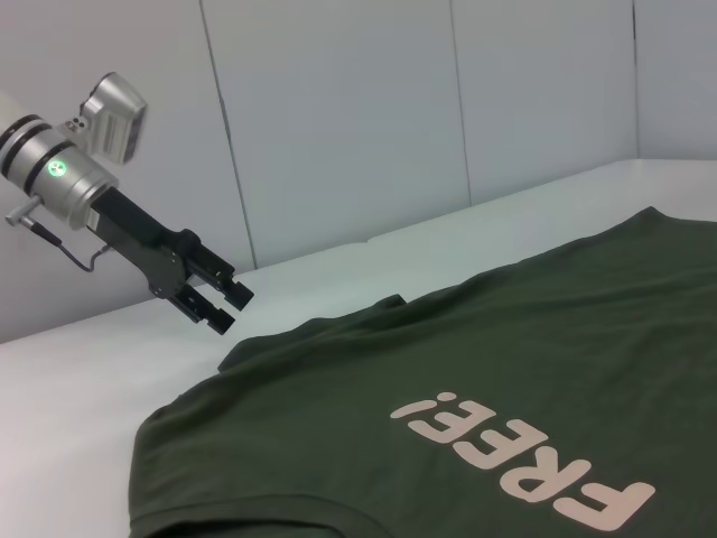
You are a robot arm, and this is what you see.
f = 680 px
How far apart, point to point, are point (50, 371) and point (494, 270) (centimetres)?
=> The Euclidean distance from point (50, 371) to point (494, 270) measures 45.8 centimeters.
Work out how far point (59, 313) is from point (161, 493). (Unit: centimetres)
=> From point (59, 313) to point (161, 493) it is 50.9 centimeters.
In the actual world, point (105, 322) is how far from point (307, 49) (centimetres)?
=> The segment joining point (105, 322) and point (307, 49) has a length of 45.1 centimeters.
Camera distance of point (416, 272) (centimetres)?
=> Point (416, 272) sits 80.2 centimeters from the camera.
